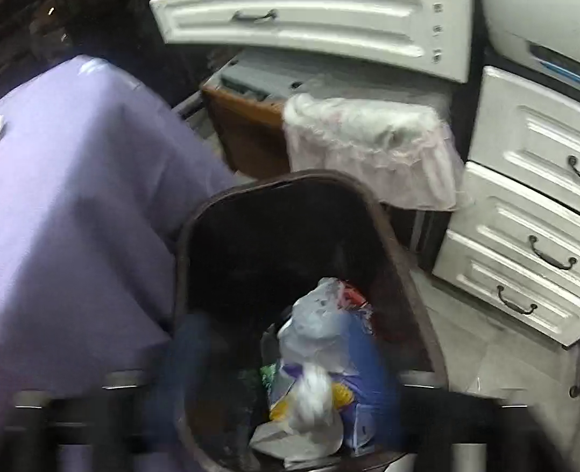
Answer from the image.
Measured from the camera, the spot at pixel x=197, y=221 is 0.348m away.
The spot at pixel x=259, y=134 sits 0.861m from the camera.
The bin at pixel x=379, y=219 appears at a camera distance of 0.310m.
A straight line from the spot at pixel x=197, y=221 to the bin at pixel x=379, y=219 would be 0.190m long.
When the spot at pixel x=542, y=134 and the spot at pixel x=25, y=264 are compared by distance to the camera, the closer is the spot at pixel x=25, y=264.
